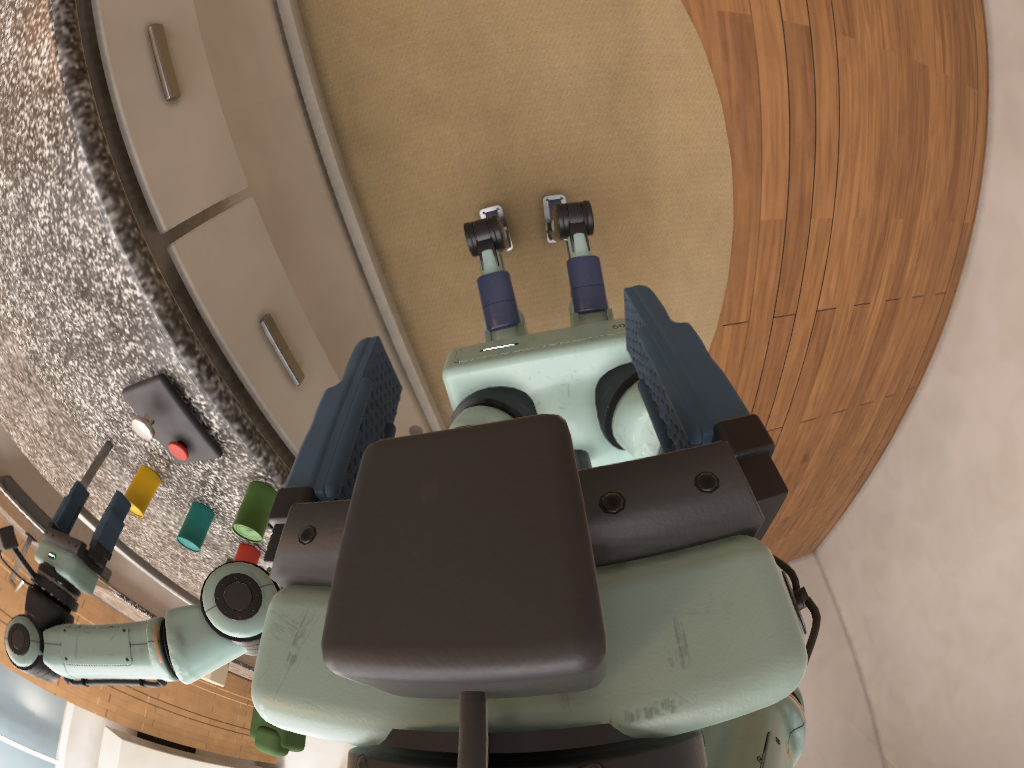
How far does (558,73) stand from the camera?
92.4 cm

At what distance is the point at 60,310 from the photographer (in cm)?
34.1

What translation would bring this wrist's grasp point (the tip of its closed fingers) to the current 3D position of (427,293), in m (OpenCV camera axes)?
(-0.292, -0.299, 1.215)

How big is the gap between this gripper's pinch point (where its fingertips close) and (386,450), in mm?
105

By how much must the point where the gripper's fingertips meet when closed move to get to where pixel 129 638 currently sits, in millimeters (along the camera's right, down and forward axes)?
(-378, 270, 57)

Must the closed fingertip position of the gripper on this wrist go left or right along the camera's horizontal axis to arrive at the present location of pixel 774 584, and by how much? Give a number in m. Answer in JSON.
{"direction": "right", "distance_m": 0.043}

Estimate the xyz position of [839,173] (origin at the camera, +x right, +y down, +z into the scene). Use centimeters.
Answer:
(126.4, -81.2, 105.4)

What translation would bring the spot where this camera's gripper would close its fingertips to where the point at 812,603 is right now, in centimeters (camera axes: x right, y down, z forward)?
(20.5, 16.5, 3.5)

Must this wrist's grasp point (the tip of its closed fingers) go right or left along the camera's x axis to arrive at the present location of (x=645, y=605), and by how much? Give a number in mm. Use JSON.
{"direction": "right", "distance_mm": 22}

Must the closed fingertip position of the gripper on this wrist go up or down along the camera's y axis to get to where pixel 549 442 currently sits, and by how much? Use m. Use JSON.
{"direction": "down", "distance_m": 0.025}

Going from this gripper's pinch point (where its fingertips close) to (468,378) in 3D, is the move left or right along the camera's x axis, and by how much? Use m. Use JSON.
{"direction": "left", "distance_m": 0.067}

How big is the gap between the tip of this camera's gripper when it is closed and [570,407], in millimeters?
493

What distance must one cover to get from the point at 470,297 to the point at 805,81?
1.473 m

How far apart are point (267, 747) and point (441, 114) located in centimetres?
411.3

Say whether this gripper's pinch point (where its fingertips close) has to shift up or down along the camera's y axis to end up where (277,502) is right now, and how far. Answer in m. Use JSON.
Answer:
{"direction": "down", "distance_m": 0.049}

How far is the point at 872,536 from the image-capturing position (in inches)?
92.20

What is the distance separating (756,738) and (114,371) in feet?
2.659

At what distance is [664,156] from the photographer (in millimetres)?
1081

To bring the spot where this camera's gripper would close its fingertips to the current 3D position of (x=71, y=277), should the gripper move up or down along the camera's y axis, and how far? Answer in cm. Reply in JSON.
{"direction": "up", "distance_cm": 13.4}

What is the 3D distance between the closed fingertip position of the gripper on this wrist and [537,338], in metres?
0.522
